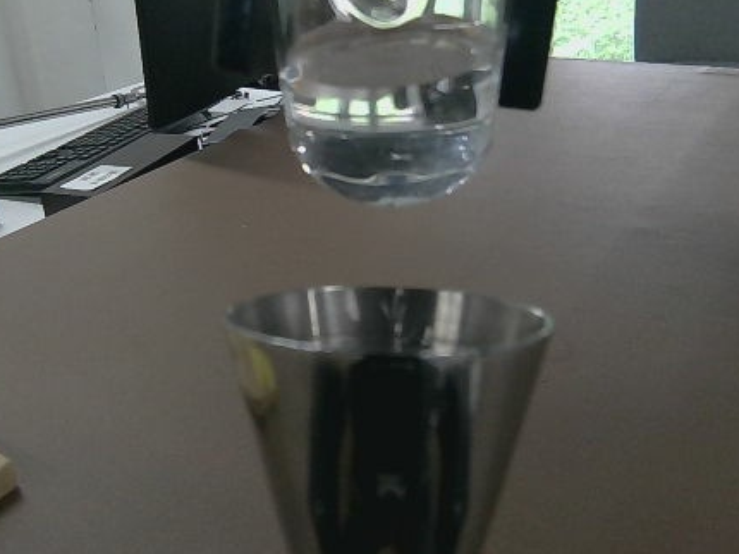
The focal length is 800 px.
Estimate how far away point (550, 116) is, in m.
0.942
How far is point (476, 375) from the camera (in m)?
0.103
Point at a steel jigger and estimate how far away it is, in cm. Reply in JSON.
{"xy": [387, 420], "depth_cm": 10.4}
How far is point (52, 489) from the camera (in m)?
0.412
